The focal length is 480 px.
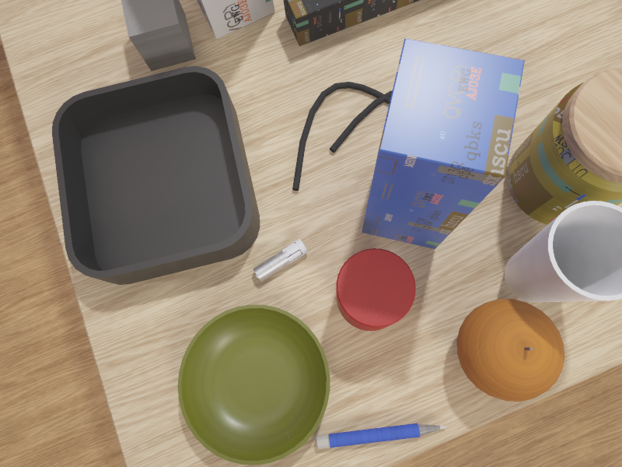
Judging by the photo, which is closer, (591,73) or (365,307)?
(365,307)

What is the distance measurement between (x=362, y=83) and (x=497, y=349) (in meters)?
0.280

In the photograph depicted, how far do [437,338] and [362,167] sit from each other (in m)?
0.169

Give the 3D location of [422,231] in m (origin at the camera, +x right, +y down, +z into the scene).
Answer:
(0.090, -0.002, 0.389)

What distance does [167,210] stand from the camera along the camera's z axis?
0.454 meters

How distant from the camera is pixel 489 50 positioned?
47.8 centimetres

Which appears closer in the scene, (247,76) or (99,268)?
(99,268)

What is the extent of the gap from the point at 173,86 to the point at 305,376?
29.4cm

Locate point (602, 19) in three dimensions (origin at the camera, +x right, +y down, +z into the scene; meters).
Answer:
(0.291, -0.214, 0.480)

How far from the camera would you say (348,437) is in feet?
1.285

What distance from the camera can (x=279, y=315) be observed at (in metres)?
0.406

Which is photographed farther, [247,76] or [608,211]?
[247,76]

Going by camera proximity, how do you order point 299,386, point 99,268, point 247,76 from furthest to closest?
1. point 247,76
2. point 99,268
3. point 299,386

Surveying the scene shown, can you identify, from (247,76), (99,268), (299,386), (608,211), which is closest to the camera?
(608,211)

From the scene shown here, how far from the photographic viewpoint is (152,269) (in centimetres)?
41.1

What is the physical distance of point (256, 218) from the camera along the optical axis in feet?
1.400

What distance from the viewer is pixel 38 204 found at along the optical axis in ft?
3.882

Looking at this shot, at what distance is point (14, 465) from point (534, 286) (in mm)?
1156

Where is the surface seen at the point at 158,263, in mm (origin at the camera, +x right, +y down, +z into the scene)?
(-127, 25, 402)

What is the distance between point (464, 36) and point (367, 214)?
237 millimetres

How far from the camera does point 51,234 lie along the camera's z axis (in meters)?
1.163

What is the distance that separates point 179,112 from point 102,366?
0.817 ft

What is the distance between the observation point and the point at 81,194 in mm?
450
